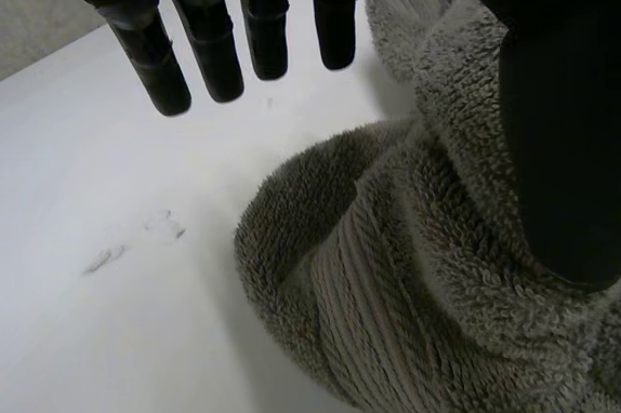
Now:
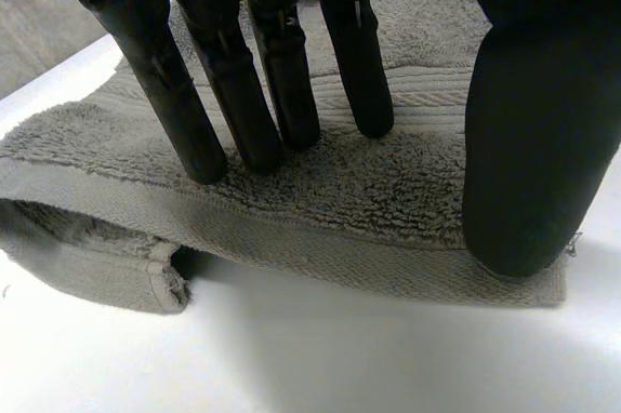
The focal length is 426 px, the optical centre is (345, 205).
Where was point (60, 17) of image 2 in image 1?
out of view
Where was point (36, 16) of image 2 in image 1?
out of view
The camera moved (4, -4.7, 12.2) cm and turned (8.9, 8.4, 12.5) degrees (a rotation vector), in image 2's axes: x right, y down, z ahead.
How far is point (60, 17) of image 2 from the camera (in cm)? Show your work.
Match in image 1: out of view, so can't triangulate
Depth ~ 59.6 cm
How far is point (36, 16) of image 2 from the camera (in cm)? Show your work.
Match in image 1: out of view, so can't triangulate
Depth ~ 57.8 cm
